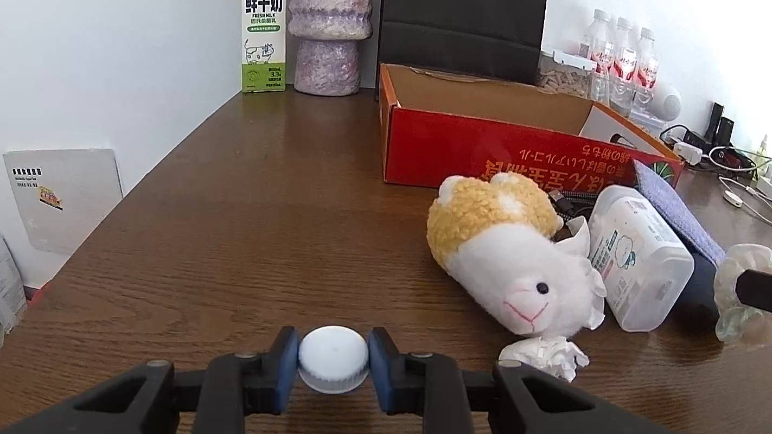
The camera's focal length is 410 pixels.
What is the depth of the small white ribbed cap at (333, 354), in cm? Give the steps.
True size ≈ 2.3 cm
Endpoints: (333, 325), (333, 394)
Size in pixels = 394 - 325 = 69 px
Depth = focal length · true size / size in pixels = 410 · 2.3 / 69 = 13.7 cm
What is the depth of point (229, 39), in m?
0.673
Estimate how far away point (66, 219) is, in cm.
93.0
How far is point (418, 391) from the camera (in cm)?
9.6
